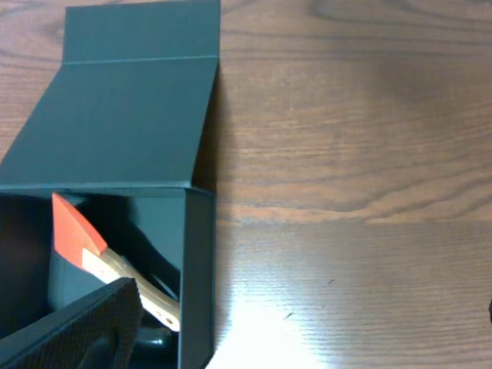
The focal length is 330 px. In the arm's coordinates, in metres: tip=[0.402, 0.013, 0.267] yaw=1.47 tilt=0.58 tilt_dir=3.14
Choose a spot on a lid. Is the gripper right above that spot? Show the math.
Lid: pixel (110, 133)
Spot straight below the gripper: (311, 251)
Offset right in the image ≈ -0.212 m
Offset up in the image ≈ 0.123 m
Image right, in the arm's axes = (cos(yaw), sin(yaw)) = (cos(1.47), sin(1.47)) = (0.101, 0.995)
Image up, in the arm's axes = (-sin(yaw), cos(yaw)) = (-0.995, 0.101)
Move = offset right × image right + offset up × image up = -0.212 × (0.101, 0.995) + 0.123 × (-0.995, 0.101) = (-0.144, -0.199) m
Target = tip + move = (0.402, 0.013) + (-0.144, -0.199) = (0.258, -0.186) m
Length of the move = √((-0.144)² + (-0.199)²) = 0.246 m
Lined up (within 0.02 m)? 0.246 ≥ 0.02, so no
